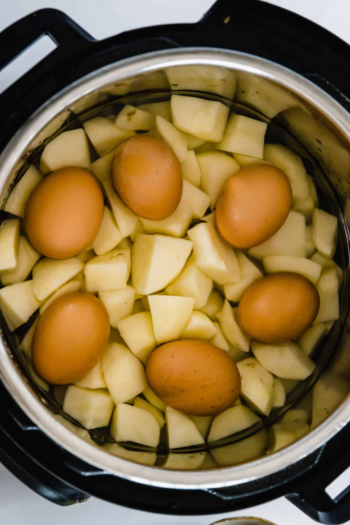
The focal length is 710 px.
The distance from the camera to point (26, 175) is 0.40 m.
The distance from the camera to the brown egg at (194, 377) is 0.40 m.
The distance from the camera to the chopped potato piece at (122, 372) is 0.42 m.
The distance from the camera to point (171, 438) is 0.42 m.
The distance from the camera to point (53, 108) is 0.37 m.
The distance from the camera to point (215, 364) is 0.41 m.
